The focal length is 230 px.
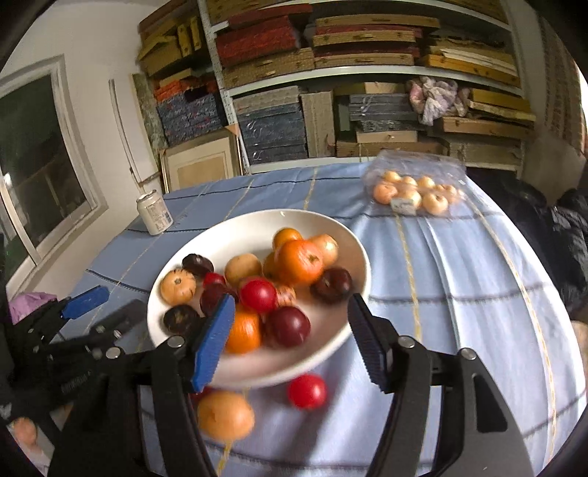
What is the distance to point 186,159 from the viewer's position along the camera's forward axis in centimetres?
130.7

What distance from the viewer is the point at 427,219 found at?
308mm

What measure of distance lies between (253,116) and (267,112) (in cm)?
9.1

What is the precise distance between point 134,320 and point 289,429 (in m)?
0.148

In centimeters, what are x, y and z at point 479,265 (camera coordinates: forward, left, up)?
(21.1, -23.9, -3.0)

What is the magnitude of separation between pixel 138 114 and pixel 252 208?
1.472 metres

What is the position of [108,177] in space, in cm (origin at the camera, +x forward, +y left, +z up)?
(103.8, 115.6, 40.8)

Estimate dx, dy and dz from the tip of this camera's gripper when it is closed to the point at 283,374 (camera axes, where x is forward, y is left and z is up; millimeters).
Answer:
(13, 6, -59)

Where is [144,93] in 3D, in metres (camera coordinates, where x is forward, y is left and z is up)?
(1.113, 1.069, 1.086)

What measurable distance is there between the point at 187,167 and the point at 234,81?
0.638m

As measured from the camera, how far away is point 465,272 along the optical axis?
21.2 cm

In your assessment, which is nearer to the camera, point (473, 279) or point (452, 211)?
point (473, 279)

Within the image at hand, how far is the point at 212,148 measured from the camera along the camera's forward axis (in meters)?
1.242

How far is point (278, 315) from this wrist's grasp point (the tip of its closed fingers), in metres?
0.052

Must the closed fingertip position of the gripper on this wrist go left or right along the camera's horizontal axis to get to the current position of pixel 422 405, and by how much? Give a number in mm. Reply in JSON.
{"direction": "right", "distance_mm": 36}

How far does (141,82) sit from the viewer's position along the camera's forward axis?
3.459ft

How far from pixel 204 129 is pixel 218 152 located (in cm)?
28.5

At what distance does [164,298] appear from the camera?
24.0 cm

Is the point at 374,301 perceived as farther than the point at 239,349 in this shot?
Yes

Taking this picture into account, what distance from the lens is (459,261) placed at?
22.7cm

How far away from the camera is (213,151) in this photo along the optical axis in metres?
1.250

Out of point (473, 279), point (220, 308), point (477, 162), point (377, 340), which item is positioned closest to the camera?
point (377, 340)

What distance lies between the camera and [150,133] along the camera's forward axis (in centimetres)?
128.0

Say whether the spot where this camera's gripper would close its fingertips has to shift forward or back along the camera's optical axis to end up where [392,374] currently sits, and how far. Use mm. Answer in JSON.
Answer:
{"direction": "back", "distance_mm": 64}

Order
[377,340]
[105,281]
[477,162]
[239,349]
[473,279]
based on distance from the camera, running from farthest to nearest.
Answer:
1. [477,162]
2. [105,281]
3. [473,279]
4. [239,349]
5. [377,340]

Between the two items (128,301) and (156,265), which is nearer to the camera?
(128,301)

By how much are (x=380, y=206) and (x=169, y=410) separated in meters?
0.384
